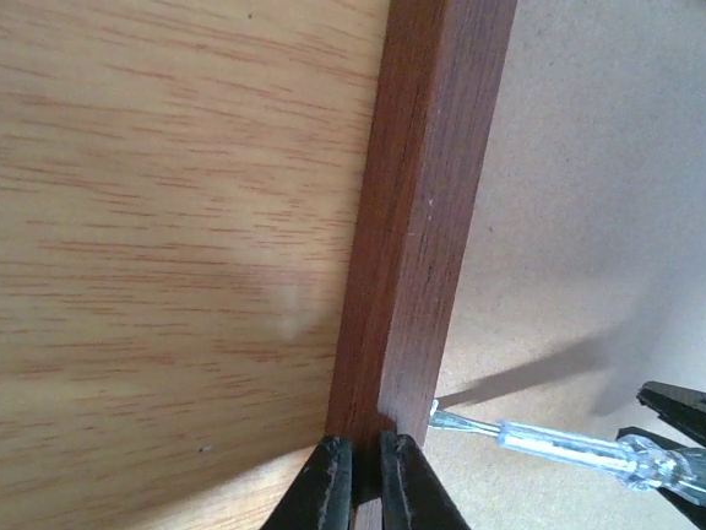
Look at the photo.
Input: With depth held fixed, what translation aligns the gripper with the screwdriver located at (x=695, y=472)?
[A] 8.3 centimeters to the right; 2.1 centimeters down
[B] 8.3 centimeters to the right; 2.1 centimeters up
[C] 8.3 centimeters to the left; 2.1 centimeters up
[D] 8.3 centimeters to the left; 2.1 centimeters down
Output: [A] 8.3 centimeters to the right; 2.1 centimeters down
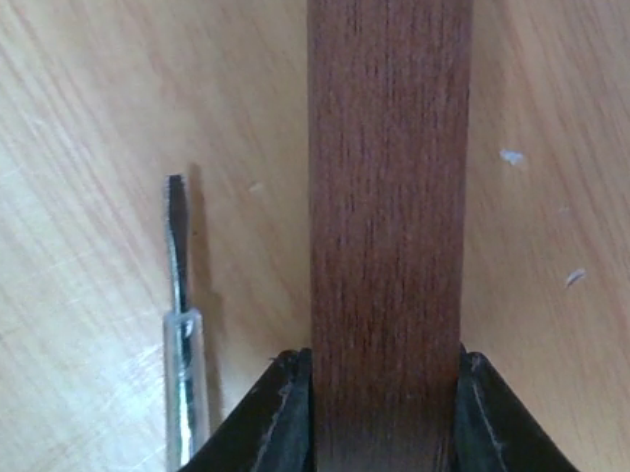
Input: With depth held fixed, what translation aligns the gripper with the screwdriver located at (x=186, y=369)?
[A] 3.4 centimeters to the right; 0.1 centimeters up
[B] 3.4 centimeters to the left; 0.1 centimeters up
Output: [B] 3.4 centimeters to the left; 0.1 centimeters up
